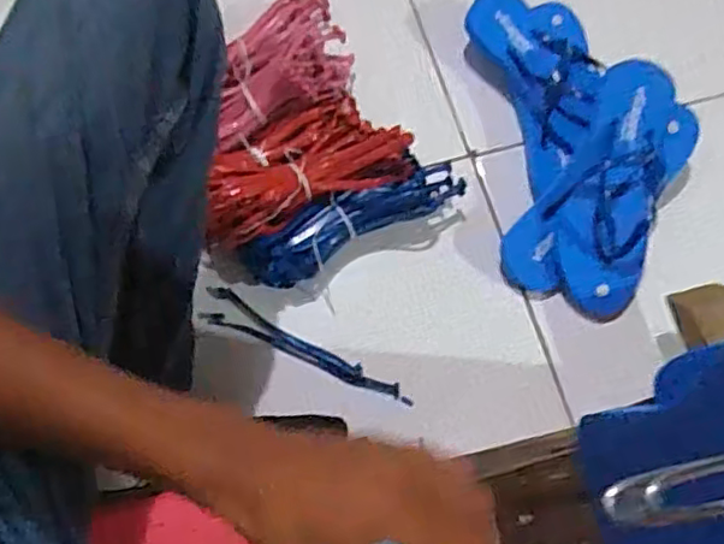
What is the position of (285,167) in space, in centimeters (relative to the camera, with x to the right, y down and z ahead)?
(-7.2, -9.8, 67.7)

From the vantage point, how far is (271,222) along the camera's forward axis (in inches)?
26.13

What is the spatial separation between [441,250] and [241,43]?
297 millimetres

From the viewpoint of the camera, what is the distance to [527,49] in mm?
761

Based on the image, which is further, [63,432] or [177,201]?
[177,201]

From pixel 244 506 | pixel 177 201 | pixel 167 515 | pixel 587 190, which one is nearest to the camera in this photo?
pixel 244 506

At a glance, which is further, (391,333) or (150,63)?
(391,333)

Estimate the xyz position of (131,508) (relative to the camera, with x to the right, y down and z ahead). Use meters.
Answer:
(-0.173, 0.178, 0.538)

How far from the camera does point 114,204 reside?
16.99 inches

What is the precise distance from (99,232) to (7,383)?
117 mm

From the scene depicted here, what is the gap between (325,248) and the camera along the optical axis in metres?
0.688

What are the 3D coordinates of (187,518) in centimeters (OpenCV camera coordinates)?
(-13.3, 18.7, 54.4)

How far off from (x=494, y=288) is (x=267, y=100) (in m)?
0.294

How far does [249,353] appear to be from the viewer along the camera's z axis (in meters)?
0.692

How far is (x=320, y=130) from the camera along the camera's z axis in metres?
0.702

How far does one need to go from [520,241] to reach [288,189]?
23.6 centimetres

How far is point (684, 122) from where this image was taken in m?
0.710

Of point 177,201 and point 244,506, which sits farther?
point 177,201

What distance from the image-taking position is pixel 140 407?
1.171ft

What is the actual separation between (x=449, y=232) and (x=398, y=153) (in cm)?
10.5

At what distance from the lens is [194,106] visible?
1.478 feet

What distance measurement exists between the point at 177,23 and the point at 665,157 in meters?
0.496

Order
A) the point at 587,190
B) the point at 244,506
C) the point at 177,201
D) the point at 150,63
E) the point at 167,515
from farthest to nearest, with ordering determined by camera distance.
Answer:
the point at 587,190, the point at 167,515, the point at 177,201, the point at 150,63, the point at 244,506
